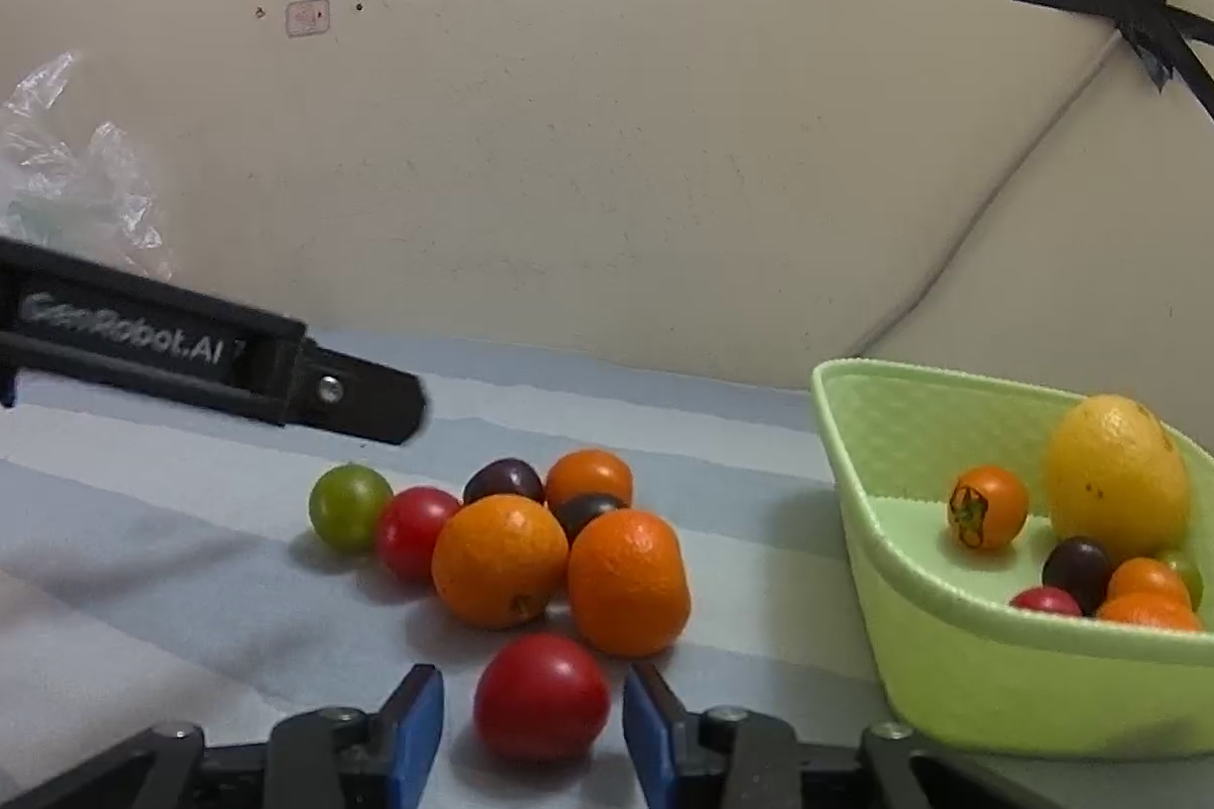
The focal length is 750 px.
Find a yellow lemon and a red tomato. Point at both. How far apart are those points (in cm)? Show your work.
Yellow lemon: at (1117, 478), depth ≈ 19.2 cm
Red tomato: at (541, 696), depth ≈ 15.4 cm
Offset in the image plane ≈ 19.8 cm
Depth offset = 19.2 - 15.4 = 3.8 cm
Distance = √(offset in the image plane² + depth offset²) = √(19.8² + 3.8²) = 20.2 cm
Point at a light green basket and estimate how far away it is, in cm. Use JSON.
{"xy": [1052, 684], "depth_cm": 12.8}
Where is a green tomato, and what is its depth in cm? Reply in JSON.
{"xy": [349, 506], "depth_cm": 22.7}
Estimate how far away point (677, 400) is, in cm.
37.3
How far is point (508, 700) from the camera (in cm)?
15.5
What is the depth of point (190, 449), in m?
0.31
